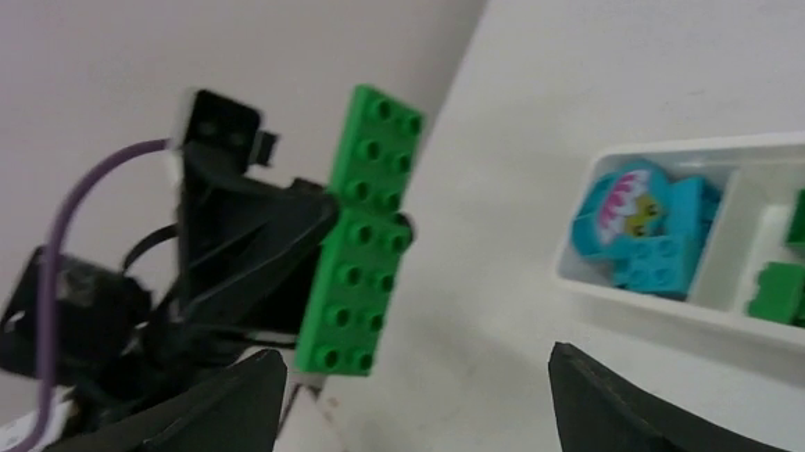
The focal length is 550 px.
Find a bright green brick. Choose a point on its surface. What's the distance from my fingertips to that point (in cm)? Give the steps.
Where the fingertips would meet: at (416, 357), depth ≈ 14.9 cm
Bright green brick: at (364, 248), depth ≈ 20.7 cm
Ahead = object depth - fingertip depth = 20.7 - 14.9 = 5.8 cm
Right of the fingertips ≈ -2.2 cm
Down from the fingertips ≈ -3.3 cm
Total distance = √(ahead² + right² + down²) = √(5.8² + (-2.2)² + (-3.3)²) = 7.0 cm
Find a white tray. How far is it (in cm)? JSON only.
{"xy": [761, 171], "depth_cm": 28.6}
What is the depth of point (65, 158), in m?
0.596
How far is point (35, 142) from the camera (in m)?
0.579
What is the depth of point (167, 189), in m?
0.654
